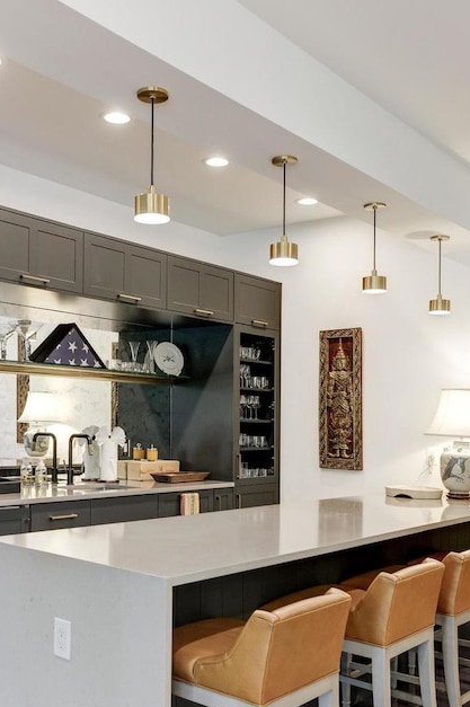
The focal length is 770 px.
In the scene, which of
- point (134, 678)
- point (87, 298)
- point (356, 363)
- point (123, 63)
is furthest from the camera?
point (356, 363)

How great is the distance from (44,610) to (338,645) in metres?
0.96

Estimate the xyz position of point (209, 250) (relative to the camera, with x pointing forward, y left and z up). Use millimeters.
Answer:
(6657, 224, 862)

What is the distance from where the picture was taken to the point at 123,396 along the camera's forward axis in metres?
5.87

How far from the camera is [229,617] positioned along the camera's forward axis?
2928 mm

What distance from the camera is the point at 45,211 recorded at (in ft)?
16.8

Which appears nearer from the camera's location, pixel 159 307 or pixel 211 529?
pixel 211 529

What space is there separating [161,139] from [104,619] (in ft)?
9.32

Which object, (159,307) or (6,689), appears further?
(159,307)

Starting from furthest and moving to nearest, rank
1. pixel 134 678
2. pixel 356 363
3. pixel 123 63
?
pixel 356 363
pixel 123 63
pixel 134 678

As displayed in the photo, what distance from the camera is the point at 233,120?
3.12m

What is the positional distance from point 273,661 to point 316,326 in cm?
424

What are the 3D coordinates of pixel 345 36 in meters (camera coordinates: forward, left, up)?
(3.26, -0.44, 1.27)

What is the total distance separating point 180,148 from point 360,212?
107 cm

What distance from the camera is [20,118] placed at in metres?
4.05

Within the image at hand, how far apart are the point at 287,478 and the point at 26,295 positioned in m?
2.69

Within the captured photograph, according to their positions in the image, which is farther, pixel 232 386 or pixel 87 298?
pixel 232 386

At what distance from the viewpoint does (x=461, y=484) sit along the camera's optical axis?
4832 mm

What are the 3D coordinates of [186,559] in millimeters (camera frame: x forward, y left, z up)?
(2376, 151, -645)

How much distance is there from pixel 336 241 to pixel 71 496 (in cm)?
292

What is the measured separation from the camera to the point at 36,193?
5.08m

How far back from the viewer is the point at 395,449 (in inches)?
225

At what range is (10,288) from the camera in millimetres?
4393
